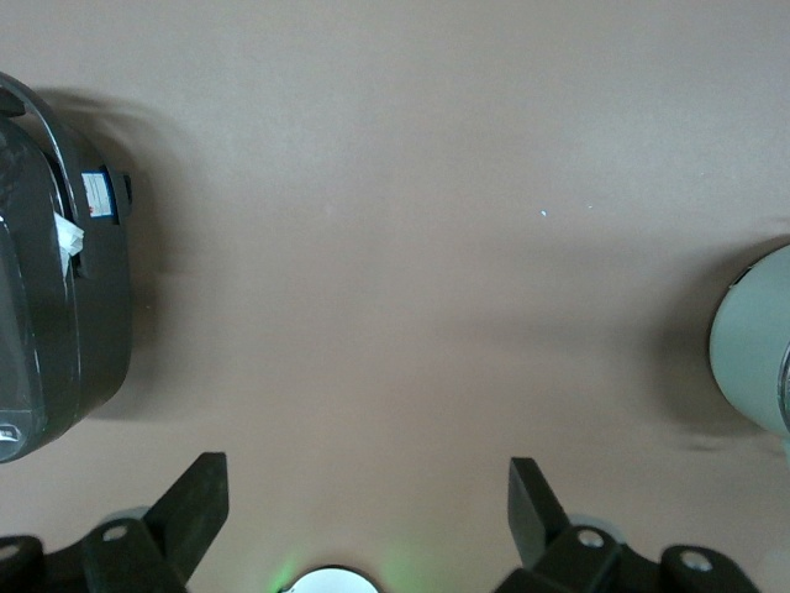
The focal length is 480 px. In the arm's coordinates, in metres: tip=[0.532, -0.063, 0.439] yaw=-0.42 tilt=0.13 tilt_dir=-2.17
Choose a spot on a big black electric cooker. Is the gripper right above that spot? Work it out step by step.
Big black electric cooker: pixel (54, 284)
Spot straight below the gripper: (398, 276)
Offset right in the picture ≈ -0.312 m
Offset up in the picture ≈ 0.025 m
Picture right, in the arm's axes = (cos(yaw), sin(yaw)) = (cos(-0.42), sin(-0.42)) = (0.913, -0.408)
Picture up, in the arm's axes = (-sin(yaw), cos(yaw)) = (0.408, 0.913)
Move = offset right × picture right + offset up × picture up = -0.312 × (0.913, -0.408) + 0.025 × (0.408, 0.913) = (-0.275, 0.150) m
Goal = tip + move = (0.532, -0.063) + (-0.275, 0.150) = (0.257, 0.087) m
Distance to move = √((-0.275)² + 0.150²) = 0.313 m
Lined up (within 0.02 m)? 0.313 ≥ 0.02, so no
